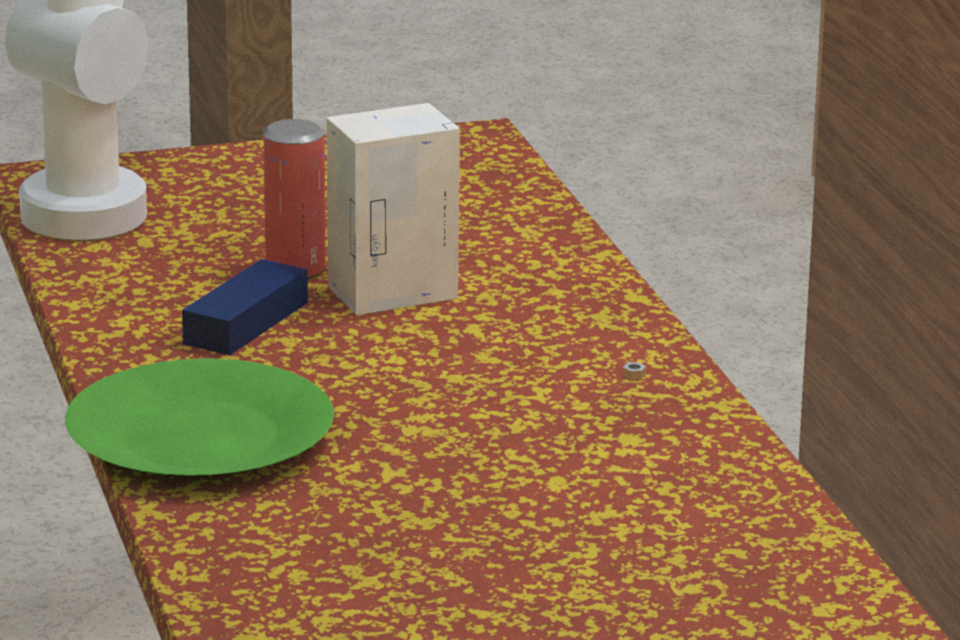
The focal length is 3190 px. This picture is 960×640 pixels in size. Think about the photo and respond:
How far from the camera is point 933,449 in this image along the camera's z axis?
3082mm

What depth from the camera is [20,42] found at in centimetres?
283.1

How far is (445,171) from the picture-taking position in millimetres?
2705

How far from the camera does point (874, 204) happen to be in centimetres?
316.1

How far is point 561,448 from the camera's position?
249.4cm

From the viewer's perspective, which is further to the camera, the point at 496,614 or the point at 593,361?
the point at 593,361

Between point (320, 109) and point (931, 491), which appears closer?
point (931, 491)

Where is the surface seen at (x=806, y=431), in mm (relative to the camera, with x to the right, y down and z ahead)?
(349, 119, 3410)

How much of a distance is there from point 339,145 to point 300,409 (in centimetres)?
27.9

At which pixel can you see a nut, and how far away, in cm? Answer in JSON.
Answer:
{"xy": [634, 371], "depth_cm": 260.8}

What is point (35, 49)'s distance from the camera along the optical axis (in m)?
2.819

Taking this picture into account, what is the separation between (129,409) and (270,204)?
306mm

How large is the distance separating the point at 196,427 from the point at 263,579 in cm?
25.0

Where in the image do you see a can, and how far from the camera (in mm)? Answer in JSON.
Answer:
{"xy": [295, 194], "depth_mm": 2754}

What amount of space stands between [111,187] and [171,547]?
0.626 meters

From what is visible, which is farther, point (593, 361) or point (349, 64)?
point (349, 64)

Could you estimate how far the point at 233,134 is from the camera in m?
4.169

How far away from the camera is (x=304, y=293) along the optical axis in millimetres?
2738

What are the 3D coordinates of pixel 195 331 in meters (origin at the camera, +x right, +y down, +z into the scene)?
(-0.237, 0.010, 2.653)
